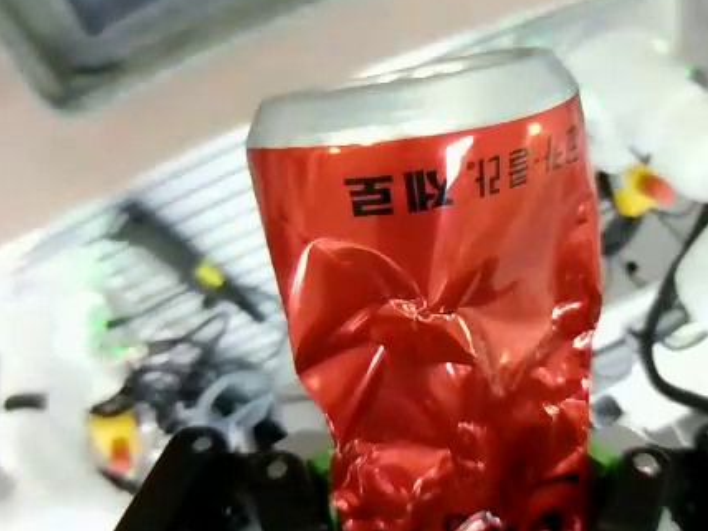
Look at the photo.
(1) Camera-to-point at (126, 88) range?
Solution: 38.1 cm
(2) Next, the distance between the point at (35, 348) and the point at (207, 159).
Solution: 31.1 cm
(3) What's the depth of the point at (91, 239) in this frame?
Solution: 70.3 cm
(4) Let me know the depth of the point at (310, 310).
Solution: 9.4 cm
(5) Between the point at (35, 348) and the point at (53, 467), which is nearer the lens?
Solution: the point at (53, 467)
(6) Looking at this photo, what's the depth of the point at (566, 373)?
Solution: 9.9 cm
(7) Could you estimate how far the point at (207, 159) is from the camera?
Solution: 68.0 cm
